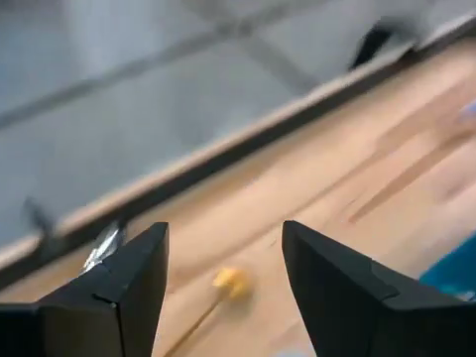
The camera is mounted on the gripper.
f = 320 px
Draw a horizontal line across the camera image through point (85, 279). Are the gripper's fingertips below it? no
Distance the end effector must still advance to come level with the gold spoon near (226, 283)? 16.9 centimetres
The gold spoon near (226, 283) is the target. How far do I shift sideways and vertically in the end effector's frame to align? right: 1.6 centimetres; down: 14.9 centimetres
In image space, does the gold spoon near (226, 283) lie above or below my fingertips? below
